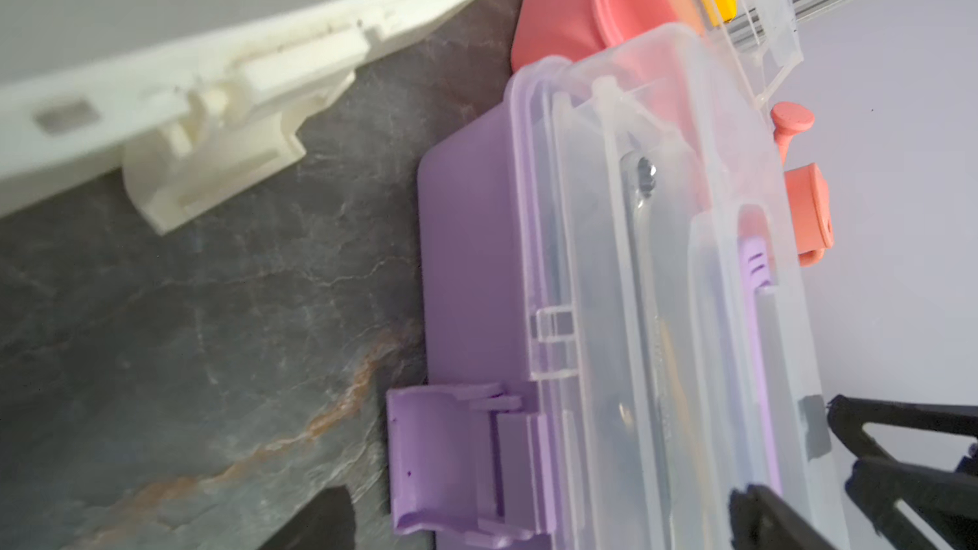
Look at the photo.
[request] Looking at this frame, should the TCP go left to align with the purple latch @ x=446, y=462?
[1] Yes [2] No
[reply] [1] Yes
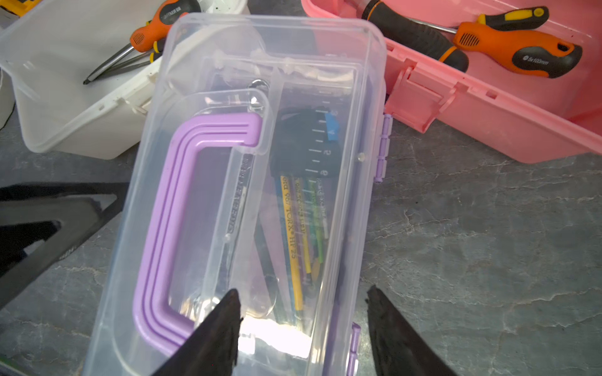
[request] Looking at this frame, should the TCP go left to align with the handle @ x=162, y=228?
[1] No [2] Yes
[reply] [2] Yes
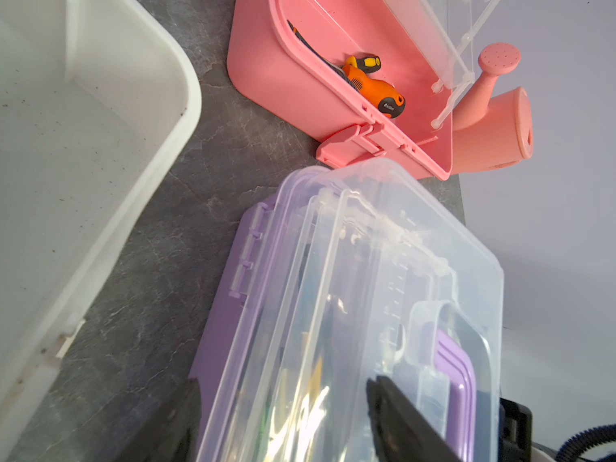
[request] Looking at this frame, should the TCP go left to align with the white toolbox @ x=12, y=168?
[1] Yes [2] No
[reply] [1] Yes
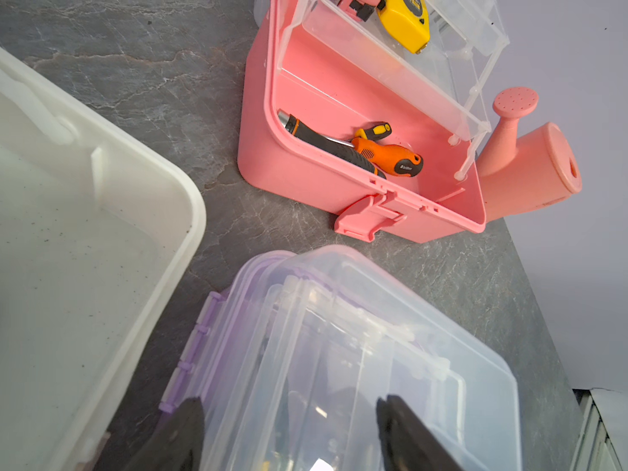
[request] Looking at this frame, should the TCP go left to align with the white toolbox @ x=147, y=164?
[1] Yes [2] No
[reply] [1] Yes
